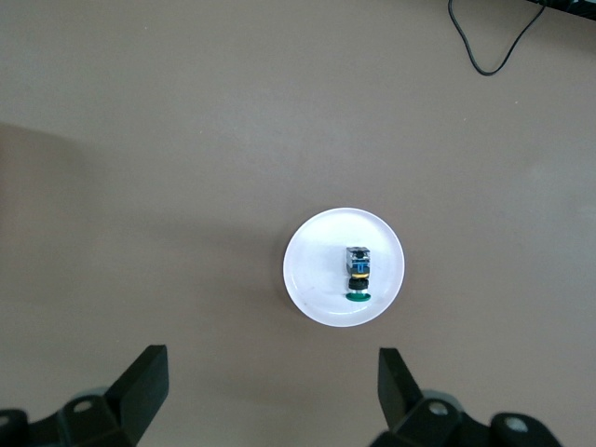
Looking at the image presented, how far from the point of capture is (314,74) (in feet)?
1.72

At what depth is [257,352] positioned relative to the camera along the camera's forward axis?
22.42 inches

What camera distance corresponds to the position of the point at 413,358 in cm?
58.5

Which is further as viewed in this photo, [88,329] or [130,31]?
[88,329]

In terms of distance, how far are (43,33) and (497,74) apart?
0.66 metres

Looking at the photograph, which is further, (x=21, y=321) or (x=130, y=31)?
(x=21, y=321)

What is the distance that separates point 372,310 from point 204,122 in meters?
0.38

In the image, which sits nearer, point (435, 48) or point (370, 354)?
point (435, 48)

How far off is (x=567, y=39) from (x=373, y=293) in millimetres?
481

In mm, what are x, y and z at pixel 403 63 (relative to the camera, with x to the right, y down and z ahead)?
(153, -238, 529)

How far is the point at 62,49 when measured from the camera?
50.3cm

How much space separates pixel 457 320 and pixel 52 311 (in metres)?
0.64

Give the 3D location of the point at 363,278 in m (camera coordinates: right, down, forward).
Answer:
(0.093, 0.079, 0.528)

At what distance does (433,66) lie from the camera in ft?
1.75

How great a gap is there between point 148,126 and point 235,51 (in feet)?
0.54

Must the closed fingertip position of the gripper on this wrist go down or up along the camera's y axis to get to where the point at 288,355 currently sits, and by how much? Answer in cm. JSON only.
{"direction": "down", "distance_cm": 14.8}

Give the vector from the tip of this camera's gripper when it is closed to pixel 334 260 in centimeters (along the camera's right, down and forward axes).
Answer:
(6.4, -0.5, 39.3)

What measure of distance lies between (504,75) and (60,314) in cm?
76.6

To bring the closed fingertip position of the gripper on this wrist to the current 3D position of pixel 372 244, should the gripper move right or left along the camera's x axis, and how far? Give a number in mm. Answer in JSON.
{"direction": "right", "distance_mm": 122}

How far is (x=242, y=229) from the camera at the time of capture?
1.791 feet

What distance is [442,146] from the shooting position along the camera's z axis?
54.7 cm

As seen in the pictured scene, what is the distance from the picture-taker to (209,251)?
1.795ft

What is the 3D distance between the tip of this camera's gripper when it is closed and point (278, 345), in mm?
428

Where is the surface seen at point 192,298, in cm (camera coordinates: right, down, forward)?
(-16.6, 11.3, 55.4)

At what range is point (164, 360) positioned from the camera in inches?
5.85
